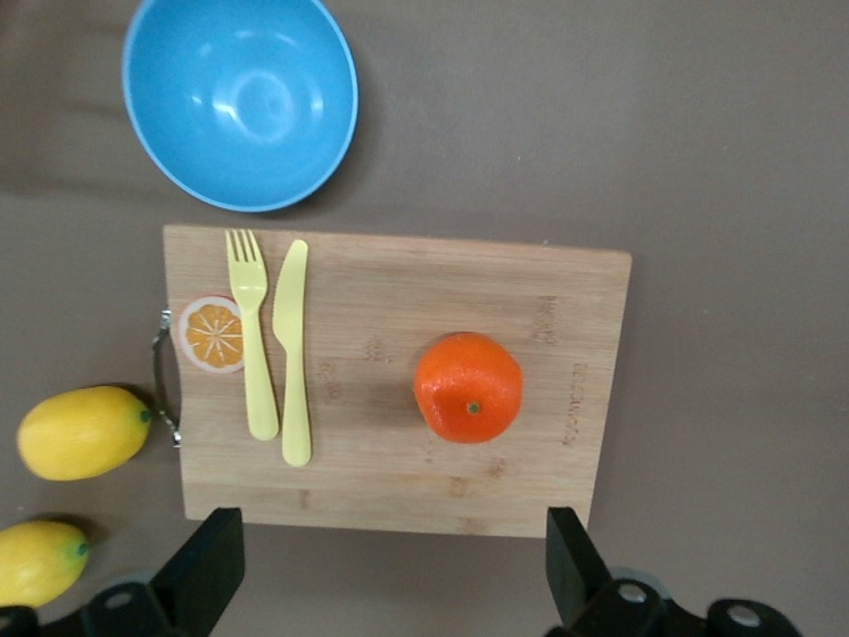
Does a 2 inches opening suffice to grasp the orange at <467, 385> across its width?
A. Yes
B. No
B
